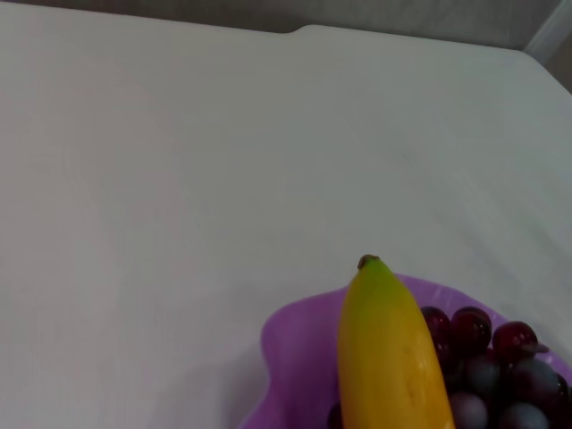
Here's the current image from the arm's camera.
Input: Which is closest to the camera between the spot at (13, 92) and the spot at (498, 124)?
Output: spot at (13, 92)
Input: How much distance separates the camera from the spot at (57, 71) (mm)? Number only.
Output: 448
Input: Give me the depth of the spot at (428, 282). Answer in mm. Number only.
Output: 436
